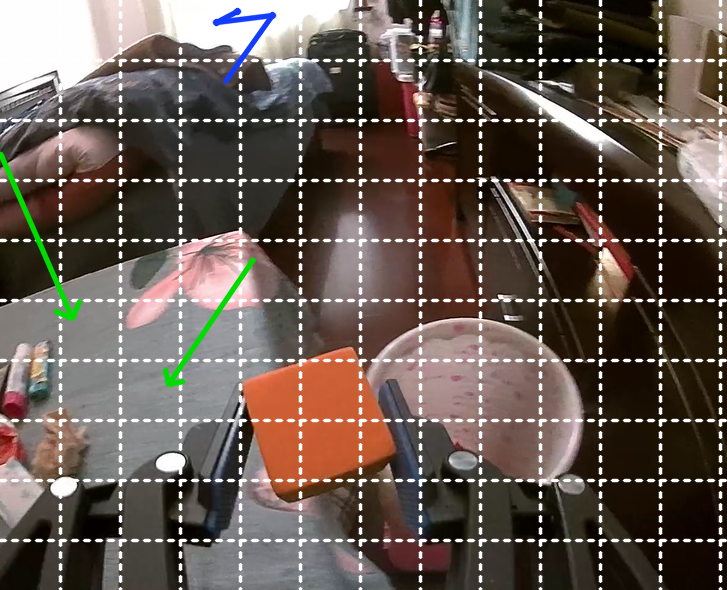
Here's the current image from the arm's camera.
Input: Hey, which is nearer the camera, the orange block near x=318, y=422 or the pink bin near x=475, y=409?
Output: the orange block
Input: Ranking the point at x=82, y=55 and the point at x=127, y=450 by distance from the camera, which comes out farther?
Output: the point at x=82, y=55
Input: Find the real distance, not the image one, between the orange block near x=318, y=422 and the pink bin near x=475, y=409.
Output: about 44.3 centimetres
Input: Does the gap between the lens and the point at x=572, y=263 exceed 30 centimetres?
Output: yes
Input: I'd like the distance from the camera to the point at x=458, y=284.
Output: about 119.2 centimetres
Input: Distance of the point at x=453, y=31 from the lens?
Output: about 93.2 centimetres
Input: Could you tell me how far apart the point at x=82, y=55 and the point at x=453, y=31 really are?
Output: about 318.9 centimetres
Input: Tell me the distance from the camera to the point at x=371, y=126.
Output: about 259.4 centimetres
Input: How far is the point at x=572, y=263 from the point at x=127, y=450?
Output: about 68.4 centimetres
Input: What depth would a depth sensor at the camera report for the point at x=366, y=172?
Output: about 192.6 centimetres
